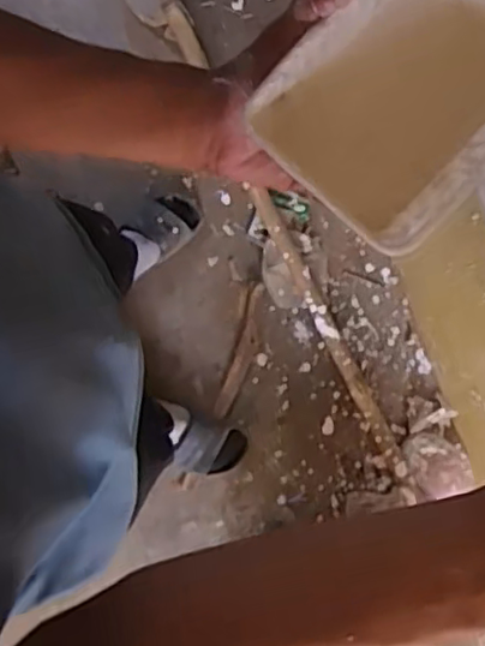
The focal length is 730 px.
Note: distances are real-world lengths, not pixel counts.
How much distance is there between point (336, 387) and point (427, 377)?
0.17m

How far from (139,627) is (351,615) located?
10.9cm

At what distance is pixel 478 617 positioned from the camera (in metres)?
0.35

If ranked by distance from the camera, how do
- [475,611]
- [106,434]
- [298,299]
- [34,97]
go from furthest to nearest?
[298,299], [106,434], [34,97], [475,611]

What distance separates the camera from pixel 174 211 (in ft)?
4.54

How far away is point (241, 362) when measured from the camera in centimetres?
139.1

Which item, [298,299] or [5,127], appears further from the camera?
[298,299]

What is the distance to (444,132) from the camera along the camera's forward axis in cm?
46.5

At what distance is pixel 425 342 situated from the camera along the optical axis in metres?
1.36

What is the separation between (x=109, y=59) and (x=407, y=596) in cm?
32.6

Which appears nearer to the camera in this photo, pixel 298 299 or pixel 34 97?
pixel 34 97

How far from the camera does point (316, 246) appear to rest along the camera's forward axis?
1370 millimetres

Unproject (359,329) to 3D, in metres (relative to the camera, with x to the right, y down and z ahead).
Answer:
(0.223, 0.006, 1.381)

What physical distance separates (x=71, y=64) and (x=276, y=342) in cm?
99.7

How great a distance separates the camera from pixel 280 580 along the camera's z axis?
1.274 feet

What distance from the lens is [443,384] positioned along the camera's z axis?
4.423 ft

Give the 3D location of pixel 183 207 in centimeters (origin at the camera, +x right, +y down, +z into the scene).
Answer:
(-11.1, -22.6, 138.6)

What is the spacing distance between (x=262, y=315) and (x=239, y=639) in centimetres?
101.4

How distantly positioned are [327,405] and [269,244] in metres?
0.32

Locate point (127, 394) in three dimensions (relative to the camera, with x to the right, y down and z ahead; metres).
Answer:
(-0.089, 0.052, 0.598)

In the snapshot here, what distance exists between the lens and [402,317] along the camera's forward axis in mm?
1374

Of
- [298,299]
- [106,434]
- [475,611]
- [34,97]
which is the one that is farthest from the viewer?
[298,299]

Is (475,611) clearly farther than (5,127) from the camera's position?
No
